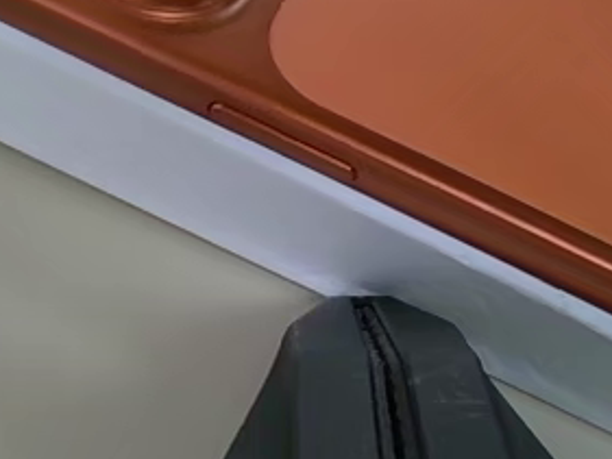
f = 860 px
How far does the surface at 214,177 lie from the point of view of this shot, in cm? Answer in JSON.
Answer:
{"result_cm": 8.8}
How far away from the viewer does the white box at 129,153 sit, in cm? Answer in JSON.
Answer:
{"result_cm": 8.9}
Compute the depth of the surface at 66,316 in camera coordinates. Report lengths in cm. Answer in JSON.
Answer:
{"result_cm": 9.3}
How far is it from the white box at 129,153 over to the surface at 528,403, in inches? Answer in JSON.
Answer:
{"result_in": 2.2}
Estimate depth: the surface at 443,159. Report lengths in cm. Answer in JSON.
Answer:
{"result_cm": 8.5}
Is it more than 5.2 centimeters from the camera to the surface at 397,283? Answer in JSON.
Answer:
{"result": true}
